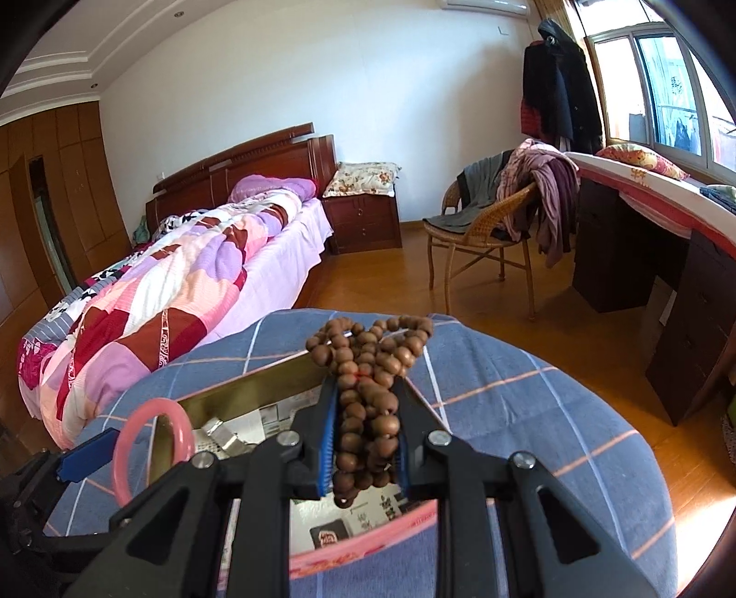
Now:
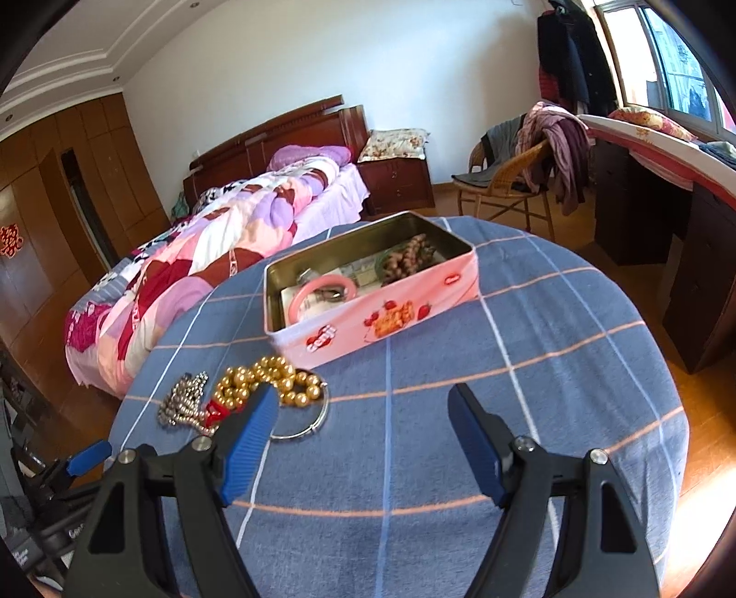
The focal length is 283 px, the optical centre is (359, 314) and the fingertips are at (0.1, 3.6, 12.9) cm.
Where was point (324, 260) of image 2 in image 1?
[243, 392]
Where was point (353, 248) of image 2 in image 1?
[278, 380]
